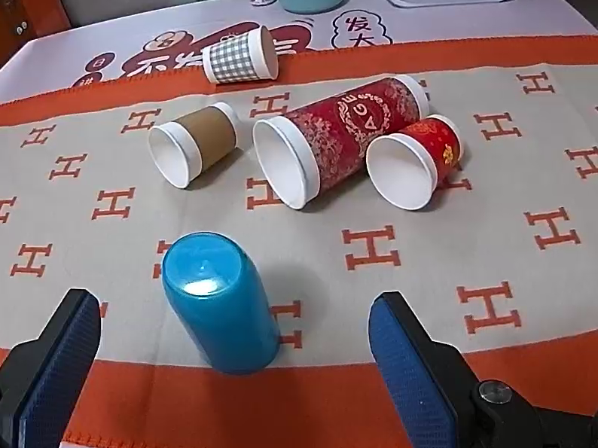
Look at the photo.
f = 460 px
In the picture, if the blue cup near (212,280) slid a little to the left, would the sideways gap between the blue cup near (212,280) and the tall red patterned cup near (312,147) widen?

yes

To put a marker next to the tall red patterned cup near (312,147) on the side nearest the small red cup near (412,161), should it go on the left or right of the tall red patterned cup near (312,147) in the photo?

right

Rotate this picture by 180°. Which side is the small red cup near (412,161) on relative to the brown paper cup near (186,144), left or right?

left

Moving the brown paper cup near (186,144) the greatest distance sideways to touch a side border, which border, left or right, would it touch?

right

First claim: the brown paper cup near (186,144) is closer to the camera than the blue cup near (212,280). Second claim: the blue cup near (212,280) is closer to the camera than the brown paper cup near (186,144). Which should be rejected, the first claim or the second claim?

the first claim

